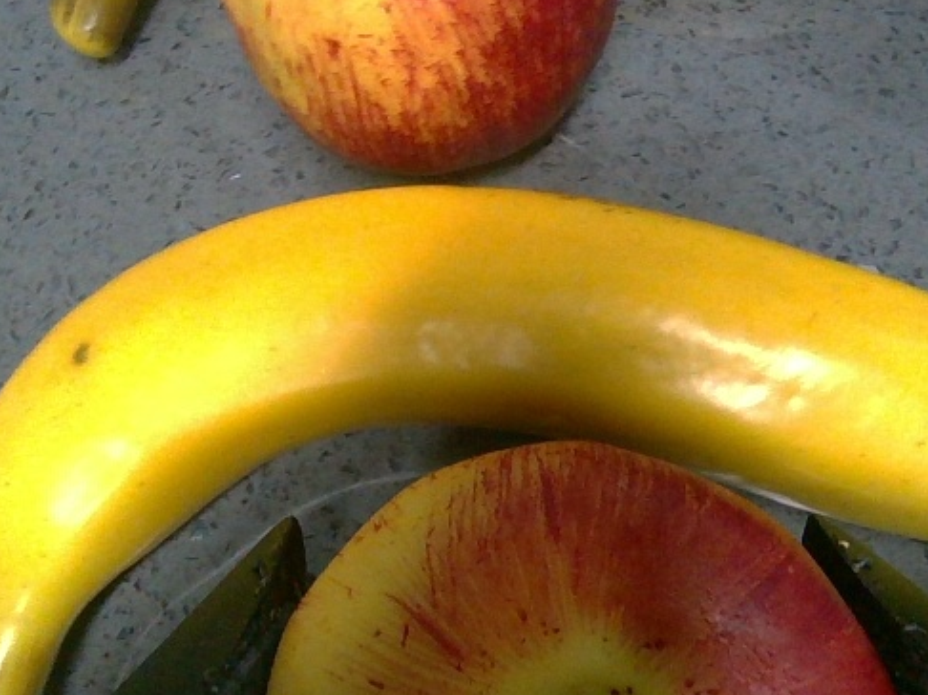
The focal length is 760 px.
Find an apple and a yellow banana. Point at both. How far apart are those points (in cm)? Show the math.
Apple: pixel (426, 35), depth ≈ 11.2 cm
Yellow banana: pixel (812, 379), depth ≈ 10.7 cm
Gap across the image ≈ 7.5 cm
Depth gap = 11.2 − 10.7 = 0.5 cm
Distance = √(gap across the image² + depth gap²) = √(7.5² + 0.5²) = 7.5 cm
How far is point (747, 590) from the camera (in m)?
0.070
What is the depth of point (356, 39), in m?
0.113
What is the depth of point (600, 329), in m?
0.111
